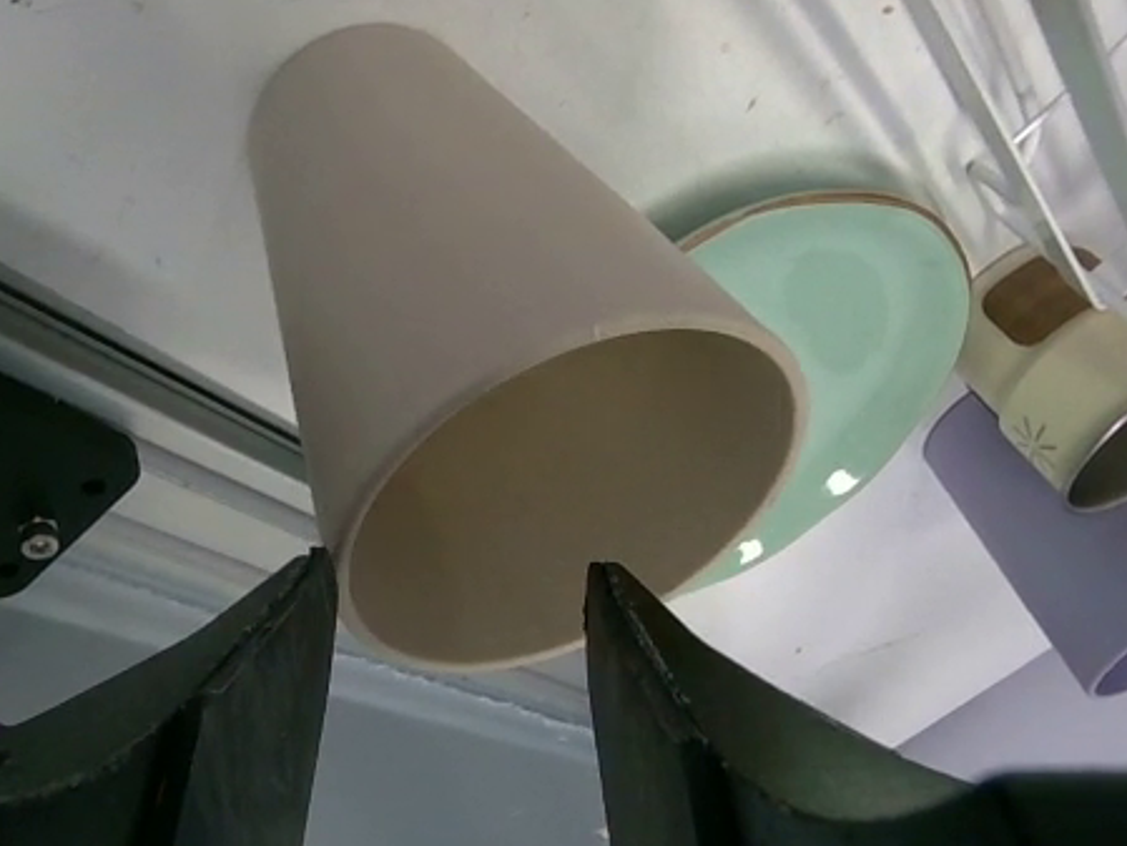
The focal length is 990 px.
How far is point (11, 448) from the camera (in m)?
0.26
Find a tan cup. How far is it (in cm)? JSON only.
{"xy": [535, 400], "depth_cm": 21.9}
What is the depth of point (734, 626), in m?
0.53
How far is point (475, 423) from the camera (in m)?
0.22
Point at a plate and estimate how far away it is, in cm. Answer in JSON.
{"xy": [854, 277], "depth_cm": 33.3}
